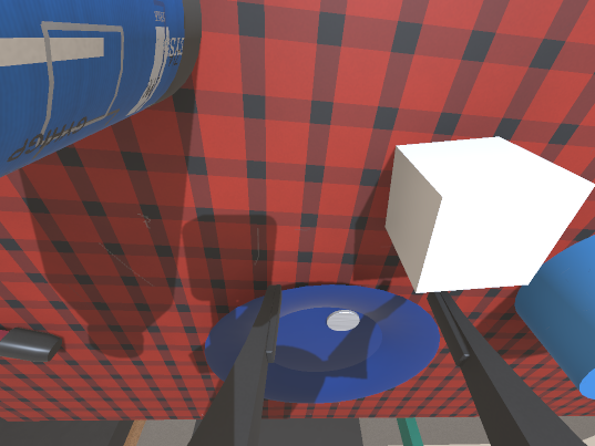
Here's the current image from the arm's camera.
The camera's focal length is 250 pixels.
lens-to-plate at (328, 352) distance - 7.3 inches
farther object (the point at (357, 341) | the cube at (478, 213)) - the point at (357, 341)
farther from camera (the point at (111, 149) vs the plug at (17, 343)) - the plug at (17, 343)
distant one of the coin at (342, 320), the point at (468, 63) - the coin at (342, 320)
the point at (247, 58) range from camera - 3.3 inches
